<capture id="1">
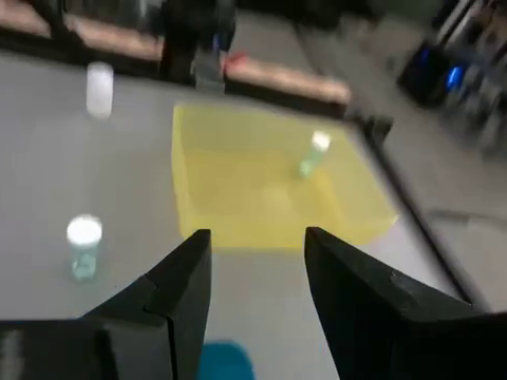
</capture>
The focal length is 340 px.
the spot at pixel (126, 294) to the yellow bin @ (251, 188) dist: 38.8 centimetres
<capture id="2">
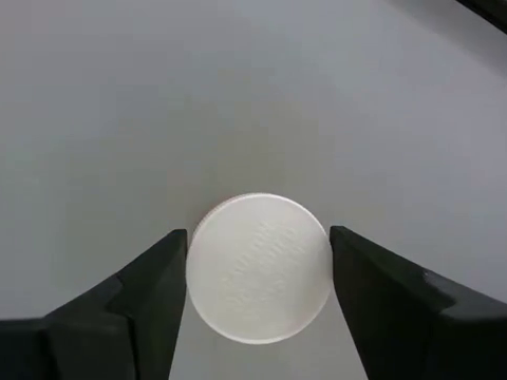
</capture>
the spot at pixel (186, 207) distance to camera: 16.6 centimetres
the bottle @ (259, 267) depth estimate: 10.4 centimetres
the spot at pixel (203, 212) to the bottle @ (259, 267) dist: 7.0 centimetres
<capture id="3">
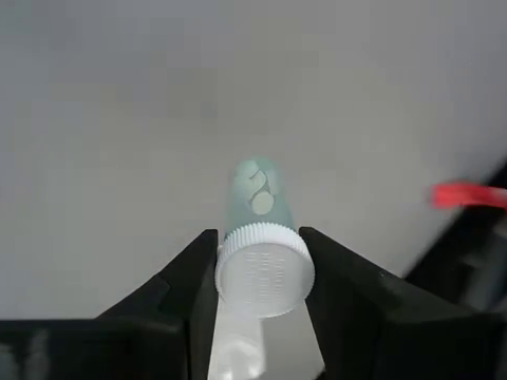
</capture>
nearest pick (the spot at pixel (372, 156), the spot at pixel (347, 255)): the spot at pixel (347, 255)
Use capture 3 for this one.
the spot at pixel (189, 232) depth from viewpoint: 20.0 centimetres
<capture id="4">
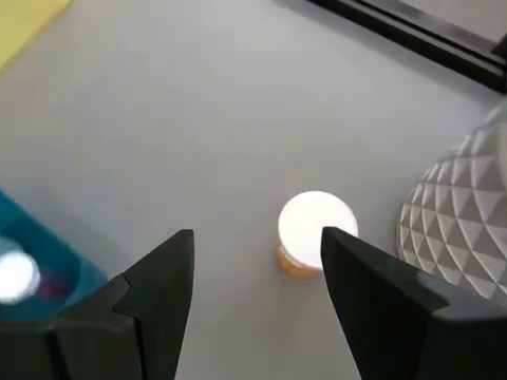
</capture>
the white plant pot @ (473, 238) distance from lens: 16.3 centimetres
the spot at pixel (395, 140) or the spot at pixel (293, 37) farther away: the spot at pixel (293, 37)
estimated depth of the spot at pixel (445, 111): 30.0 centimetres
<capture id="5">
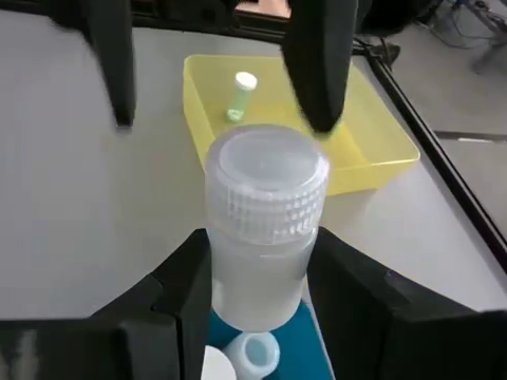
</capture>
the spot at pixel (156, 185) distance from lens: 35.5 centimetres
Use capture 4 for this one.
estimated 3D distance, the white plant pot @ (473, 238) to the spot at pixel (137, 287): 15.5 centimetres
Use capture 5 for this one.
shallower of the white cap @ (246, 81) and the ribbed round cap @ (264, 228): the ribbed round cap
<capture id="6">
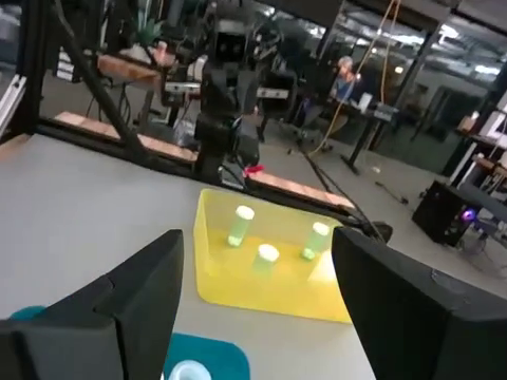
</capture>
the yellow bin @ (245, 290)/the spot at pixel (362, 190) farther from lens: the spot at pixel (362, 190)
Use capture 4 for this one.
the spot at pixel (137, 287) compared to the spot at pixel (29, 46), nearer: the spot at pixel (137, 287)
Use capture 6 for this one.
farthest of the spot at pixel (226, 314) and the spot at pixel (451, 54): the spot at pixel (451, 54)
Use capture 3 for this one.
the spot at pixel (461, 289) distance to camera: 19.4 centimetres
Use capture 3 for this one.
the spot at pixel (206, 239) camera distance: 9.6 centimetres
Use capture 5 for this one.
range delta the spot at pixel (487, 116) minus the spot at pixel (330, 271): 238.3 centimetres
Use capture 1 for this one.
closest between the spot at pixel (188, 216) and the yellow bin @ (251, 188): the spot at pixel (188, 216)
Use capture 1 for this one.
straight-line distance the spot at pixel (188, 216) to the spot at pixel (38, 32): 43.4 centimetres
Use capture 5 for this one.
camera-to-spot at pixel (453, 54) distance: 294.3 centimetres
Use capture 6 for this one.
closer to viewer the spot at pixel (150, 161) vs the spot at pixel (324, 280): the spot at pixel (324, 280)
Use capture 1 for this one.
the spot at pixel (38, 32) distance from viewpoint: 51.6 centimetres
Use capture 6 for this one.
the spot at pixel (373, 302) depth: 8.4 centimetres
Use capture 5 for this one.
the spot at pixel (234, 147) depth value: 8.9 centimetres
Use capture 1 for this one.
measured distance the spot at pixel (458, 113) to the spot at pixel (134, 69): 365.3 centimetres
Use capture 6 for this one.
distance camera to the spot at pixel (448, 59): 441.4 centimetres
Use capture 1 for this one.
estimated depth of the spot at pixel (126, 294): 6.6 centimetres
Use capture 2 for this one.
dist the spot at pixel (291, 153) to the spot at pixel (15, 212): 13.5 centimetres
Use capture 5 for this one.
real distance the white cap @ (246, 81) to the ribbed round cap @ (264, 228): 35.3 centimetres
